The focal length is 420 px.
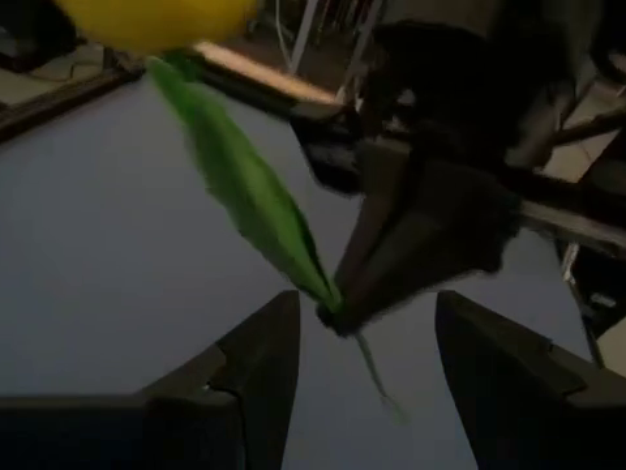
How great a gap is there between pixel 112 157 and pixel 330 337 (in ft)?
1.080

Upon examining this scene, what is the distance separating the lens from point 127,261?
1.298 feet

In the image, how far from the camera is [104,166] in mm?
484

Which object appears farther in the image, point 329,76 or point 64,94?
point 329,76

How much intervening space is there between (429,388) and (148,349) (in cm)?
25.3

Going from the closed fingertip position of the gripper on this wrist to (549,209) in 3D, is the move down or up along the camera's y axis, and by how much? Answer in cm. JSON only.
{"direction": "up", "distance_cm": 3.0}

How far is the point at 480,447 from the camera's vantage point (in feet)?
0.263

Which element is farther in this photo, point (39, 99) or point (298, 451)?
point (39, 99)

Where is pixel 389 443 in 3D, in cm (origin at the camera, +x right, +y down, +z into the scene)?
(6.2, 17.0, 33.9)

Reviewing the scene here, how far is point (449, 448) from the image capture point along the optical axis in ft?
1.152

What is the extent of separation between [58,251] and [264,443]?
379mm

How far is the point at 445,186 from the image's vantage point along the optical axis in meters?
0.162

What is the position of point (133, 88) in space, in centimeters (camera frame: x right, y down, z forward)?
(-26.3, -21.6, 63.2)

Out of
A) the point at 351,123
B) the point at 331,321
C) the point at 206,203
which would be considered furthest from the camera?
the point at 206,203

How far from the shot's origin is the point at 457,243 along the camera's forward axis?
17.2 centimetres

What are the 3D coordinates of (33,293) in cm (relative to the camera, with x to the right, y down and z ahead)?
(-22.3, 4.6, 34.5)

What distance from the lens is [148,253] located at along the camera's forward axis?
41.0 cm

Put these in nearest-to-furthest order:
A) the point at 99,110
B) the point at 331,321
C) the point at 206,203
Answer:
1. the point at 331,321
2. the point at 206,203
3. the point at 99,110

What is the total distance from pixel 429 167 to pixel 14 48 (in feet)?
8.177

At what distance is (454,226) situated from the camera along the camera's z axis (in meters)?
0.166

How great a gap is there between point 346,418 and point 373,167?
9.50 inches

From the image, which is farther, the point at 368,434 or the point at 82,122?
the point at 82,122

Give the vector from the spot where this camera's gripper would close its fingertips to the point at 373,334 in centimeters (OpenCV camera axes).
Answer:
(4.6, 8.0, 31.2)

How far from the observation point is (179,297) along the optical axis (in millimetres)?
385

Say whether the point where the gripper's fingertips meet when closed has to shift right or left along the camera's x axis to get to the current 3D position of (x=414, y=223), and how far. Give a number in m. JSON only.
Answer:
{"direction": "right", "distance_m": 0.025}

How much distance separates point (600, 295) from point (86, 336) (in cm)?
79.8

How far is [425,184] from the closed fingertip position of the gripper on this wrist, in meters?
0.077
